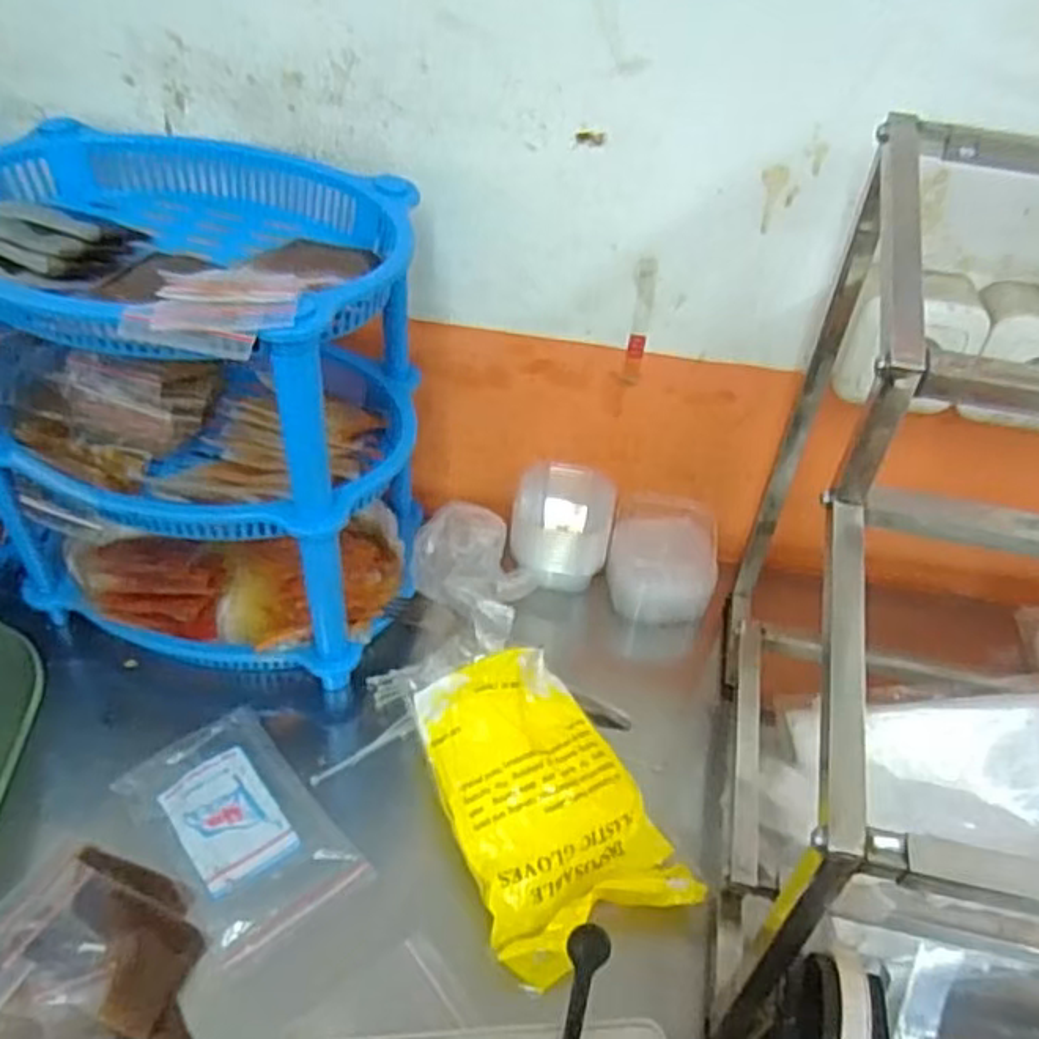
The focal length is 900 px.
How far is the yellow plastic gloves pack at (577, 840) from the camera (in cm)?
56.7
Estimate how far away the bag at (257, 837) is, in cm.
57.0
